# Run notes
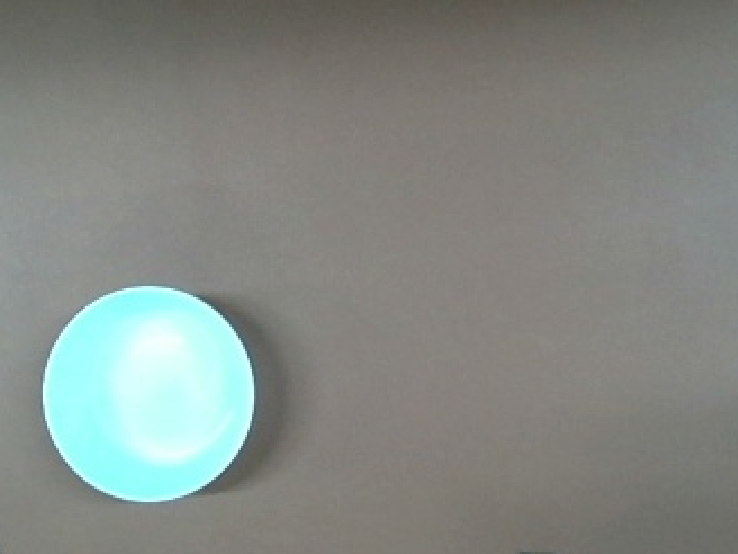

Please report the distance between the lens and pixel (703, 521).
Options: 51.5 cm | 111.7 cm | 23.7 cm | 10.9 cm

51.5 cm

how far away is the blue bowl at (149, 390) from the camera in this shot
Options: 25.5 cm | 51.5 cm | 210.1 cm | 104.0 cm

51.5 cm

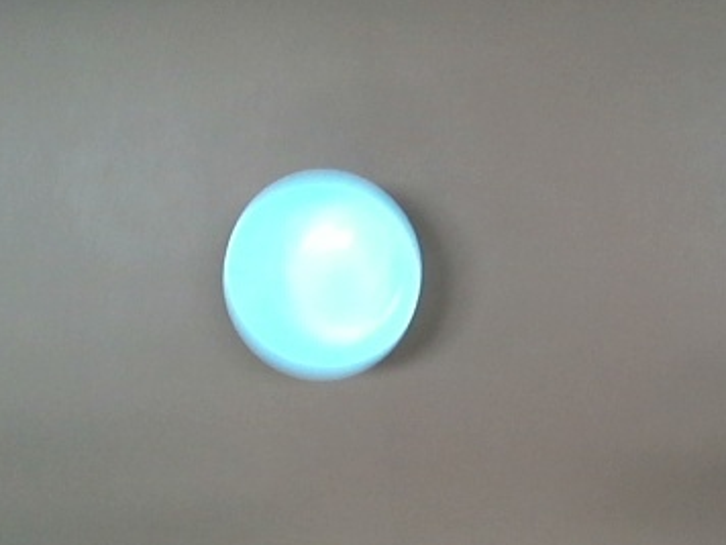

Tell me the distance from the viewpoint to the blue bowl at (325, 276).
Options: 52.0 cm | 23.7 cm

52.0 cm

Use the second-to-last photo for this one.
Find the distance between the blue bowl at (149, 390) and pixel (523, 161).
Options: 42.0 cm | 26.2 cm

26.2 cm

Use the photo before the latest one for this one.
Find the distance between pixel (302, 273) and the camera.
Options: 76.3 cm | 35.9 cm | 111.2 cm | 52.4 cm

52.4 cm

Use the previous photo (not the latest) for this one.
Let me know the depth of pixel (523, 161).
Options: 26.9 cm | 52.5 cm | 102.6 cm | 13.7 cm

52.5 cm

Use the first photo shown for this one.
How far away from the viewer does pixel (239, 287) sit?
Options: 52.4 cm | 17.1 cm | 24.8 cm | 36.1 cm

52.4 cm

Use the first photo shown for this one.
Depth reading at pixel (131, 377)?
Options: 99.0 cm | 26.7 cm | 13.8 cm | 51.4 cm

51.4 cm

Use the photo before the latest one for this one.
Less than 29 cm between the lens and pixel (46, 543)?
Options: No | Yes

No

